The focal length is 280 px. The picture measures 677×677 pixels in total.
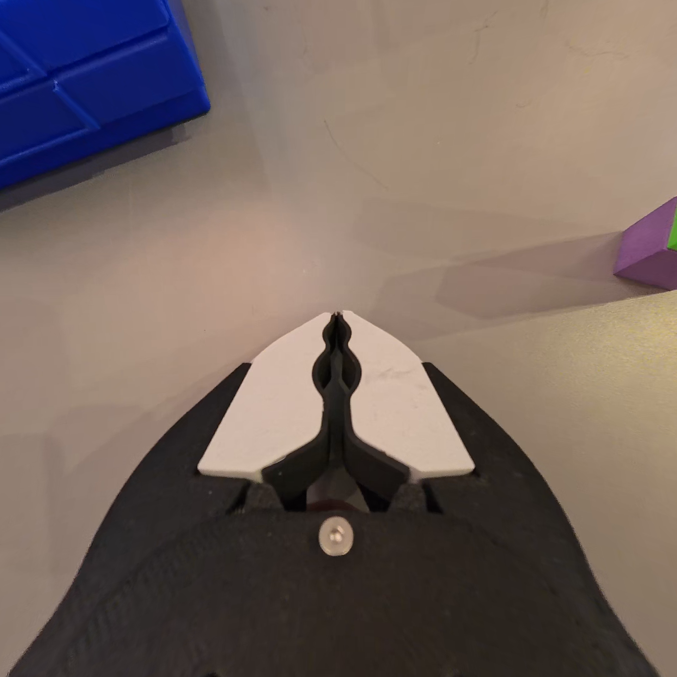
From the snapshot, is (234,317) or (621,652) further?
(234,317)

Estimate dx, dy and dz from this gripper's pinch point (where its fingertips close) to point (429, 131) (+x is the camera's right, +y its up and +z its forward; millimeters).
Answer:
(52, 107, 19)

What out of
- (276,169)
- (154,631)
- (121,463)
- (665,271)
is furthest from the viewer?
(276,169)

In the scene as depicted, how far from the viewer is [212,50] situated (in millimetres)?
190

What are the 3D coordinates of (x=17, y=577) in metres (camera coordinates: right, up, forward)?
(-0.160, -0.119, 0.141)

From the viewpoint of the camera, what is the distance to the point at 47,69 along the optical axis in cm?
12.7

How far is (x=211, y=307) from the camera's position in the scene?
0.515 ft

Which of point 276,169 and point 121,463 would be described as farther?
point 276,169

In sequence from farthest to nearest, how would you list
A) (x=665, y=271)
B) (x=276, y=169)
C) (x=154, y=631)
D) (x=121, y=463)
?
(x=276, y=169) > (x=121, y=463) > (x=665, y=271) > (x=154, y=631)

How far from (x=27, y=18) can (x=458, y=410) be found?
8.47 inches

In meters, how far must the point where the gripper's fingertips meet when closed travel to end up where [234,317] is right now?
0.058

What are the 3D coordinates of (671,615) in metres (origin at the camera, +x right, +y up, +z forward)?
(0.130, -0.108, 0.111)

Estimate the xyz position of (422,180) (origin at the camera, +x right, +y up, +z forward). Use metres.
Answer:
(0.047, 0.088, 0.157)

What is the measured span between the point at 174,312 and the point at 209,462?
121mm

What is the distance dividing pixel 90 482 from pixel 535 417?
8.71 inches

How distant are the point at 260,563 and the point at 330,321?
0.084 metres

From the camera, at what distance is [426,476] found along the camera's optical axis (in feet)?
0.204

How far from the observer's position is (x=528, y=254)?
0.143m

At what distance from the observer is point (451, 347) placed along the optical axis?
5.49 inches

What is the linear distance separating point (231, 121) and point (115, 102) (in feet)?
0.194

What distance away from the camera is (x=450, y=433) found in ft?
0.234

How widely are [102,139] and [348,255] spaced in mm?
167

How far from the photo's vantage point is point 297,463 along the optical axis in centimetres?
6.7

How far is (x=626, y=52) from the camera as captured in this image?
0.514 ft

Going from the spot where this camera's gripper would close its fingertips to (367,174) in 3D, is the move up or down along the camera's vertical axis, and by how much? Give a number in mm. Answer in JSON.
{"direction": "up", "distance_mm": 83}

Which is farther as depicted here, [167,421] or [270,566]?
[167,421]

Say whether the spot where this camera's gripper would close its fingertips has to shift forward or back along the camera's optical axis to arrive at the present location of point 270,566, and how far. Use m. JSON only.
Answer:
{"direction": "back", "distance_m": 0.097}
